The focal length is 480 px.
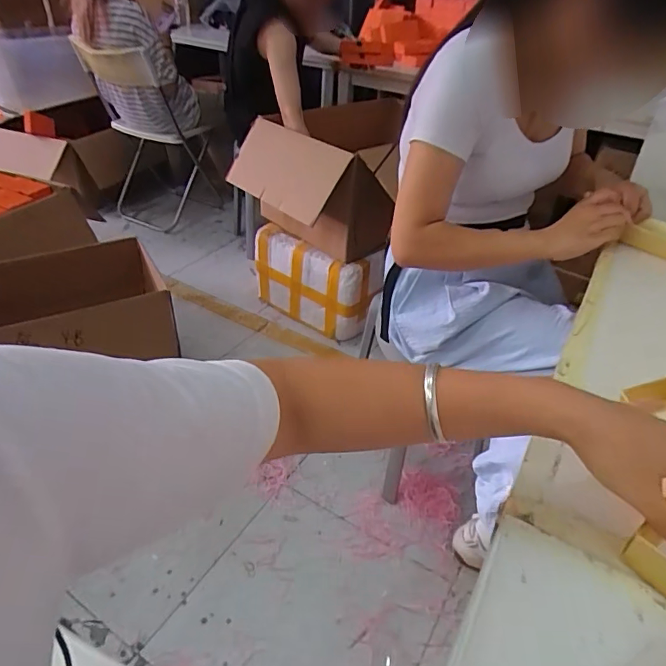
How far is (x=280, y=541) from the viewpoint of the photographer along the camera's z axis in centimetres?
111.5

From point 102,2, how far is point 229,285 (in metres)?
1.166

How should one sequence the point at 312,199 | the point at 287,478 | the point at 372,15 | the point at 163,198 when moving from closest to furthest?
1. the point at 287,478
2. the point at 312,199
3. the point at 372,15
4. the point at 163,198

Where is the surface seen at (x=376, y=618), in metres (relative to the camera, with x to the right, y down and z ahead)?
(0.088, 0.580, 0.985)

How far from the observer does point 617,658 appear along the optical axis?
0.283 meters

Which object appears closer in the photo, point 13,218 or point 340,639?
point 340,639

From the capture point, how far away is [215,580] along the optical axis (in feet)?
3.400

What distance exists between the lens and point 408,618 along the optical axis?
980 mm

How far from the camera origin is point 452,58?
708 mm

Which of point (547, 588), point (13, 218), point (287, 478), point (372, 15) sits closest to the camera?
point (547, 588)

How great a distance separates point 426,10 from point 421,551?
79.40 inches

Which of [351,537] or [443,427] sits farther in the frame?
[351,537]

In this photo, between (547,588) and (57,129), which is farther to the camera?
(57,129)

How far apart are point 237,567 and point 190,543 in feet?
0.409

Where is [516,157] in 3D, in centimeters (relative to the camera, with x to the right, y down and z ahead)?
(28.6, -27.5, 75.8)

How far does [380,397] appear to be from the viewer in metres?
0.336

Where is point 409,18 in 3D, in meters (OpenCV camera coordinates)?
(0.319, -1.307, 2.017)

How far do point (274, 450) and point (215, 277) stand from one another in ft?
6.119

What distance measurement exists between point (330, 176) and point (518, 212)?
69.9 centimetres

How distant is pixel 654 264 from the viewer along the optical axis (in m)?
0.701

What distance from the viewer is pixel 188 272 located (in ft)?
7.131

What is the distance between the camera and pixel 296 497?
47.87 inches

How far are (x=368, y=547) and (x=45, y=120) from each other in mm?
2486
